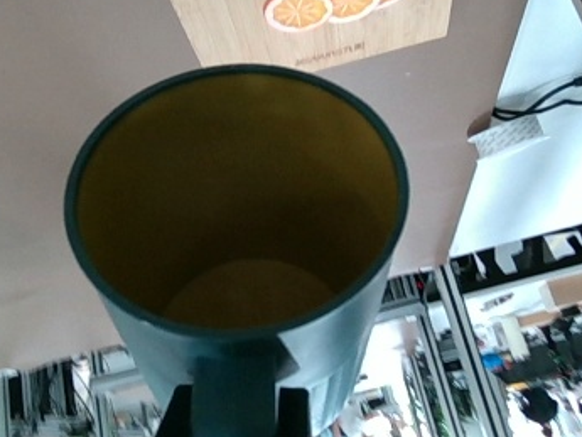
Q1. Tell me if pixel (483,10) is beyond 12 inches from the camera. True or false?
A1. True.

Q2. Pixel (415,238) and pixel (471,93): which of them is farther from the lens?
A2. Pixel (415,238).

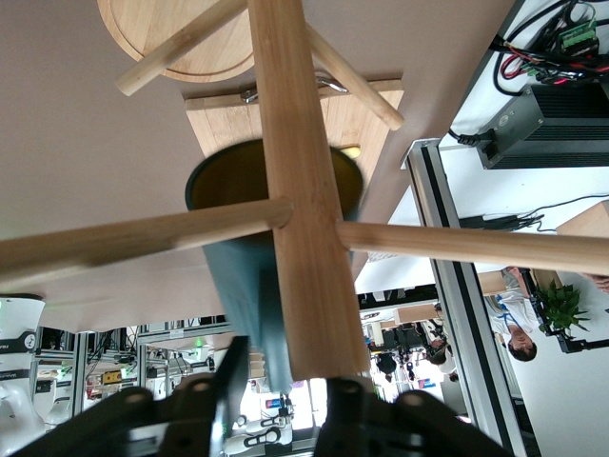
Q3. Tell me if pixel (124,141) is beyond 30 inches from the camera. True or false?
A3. False.

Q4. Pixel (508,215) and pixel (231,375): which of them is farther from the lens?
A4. Pixel (508,215).

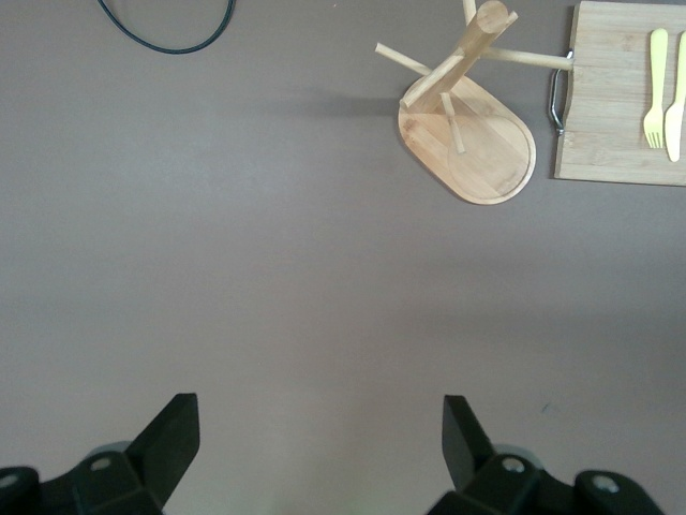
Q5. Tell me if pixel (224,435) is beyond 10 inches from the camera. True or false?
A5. True.

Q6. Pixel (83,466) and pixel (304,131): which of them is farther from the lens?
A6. Pixel (304,131).

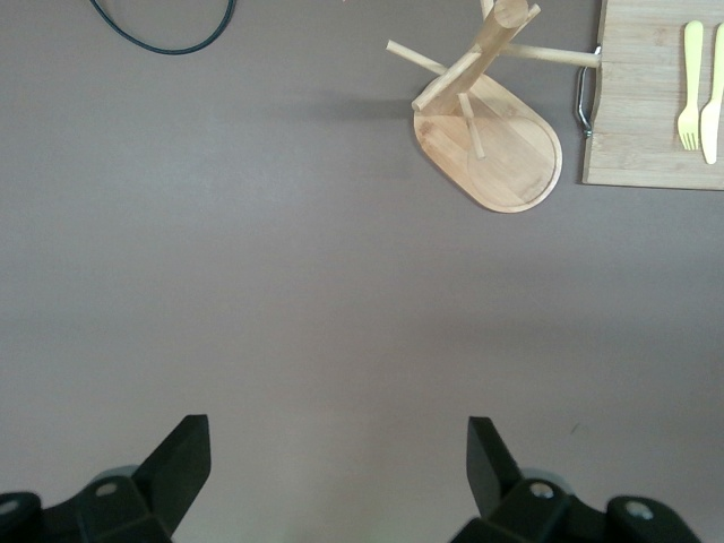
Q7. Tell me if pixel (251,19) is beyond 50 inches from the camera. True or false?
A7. False.

